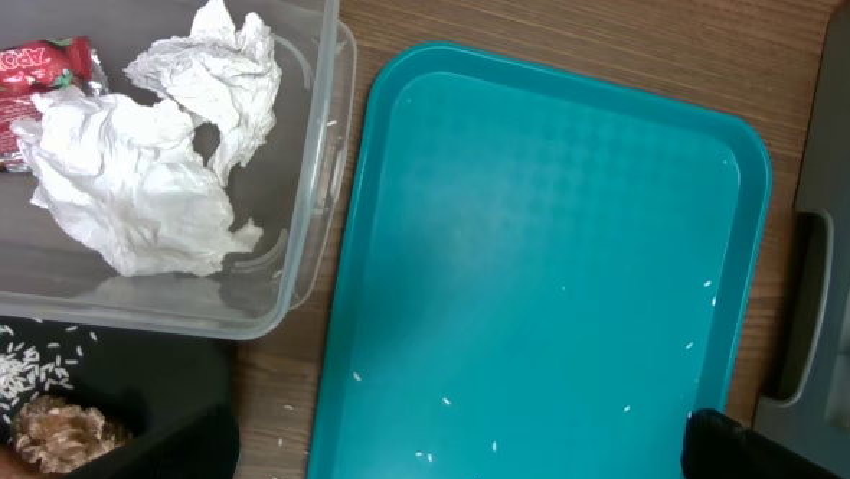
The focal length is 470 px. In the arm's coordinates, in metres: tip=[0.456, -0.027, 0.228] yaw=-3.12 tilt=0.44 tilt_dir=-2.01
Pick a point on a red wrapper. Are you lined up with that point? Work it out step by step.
Red wrapper: at (46, 65)
Spot straight below the gripper: (391, 288)
Error right in the image ≈ -0.182 m
Error up in the image ≈ 0.124 m
Image right, in the arm's axes = (cos(yaw), sin(yaw)) = (cos(-3.12), sin(-3.12)) = (-1.000, -0.022)
Image up, in the arm's axes = (-sin(yaw), cos(yaw)) = (0.022, -1.000)
Move = error right · image right + error up · image up = -0.182 · (-1.000, -0.022) + 0.124 · (0.022, -1.000) = (0.185, -0.120) m
Goal = tip + move = (0.456, -0.027) + (0.185, -0.120) = (0.641, -0.147) m
Distance to move = √(0.185² + (-0.120)²) = 0.221 m
Lined up (within 0.02 m)? 0.221 ≥ 0.02, so no
